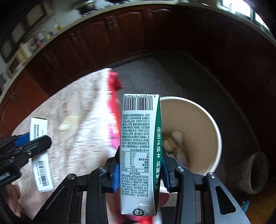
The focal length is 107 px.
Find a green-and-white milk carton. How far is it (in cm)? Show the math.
Position in the image: (140, 152)
Endpoints: (119, 155), (161, 155)
Apparent size = 161 - 119 = 42 px
Real size ≈ 3.6 cm
Depth = focal length × real size / apparent size = 107 × 3.6 / 42 = 9.2 cm
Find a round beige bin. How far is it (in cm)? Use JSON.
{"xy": [195, 136], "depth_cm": 36.2}
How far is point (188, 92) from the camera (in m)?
0.878
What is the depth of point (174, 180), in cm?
6.8
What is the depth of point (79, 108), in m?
0.242
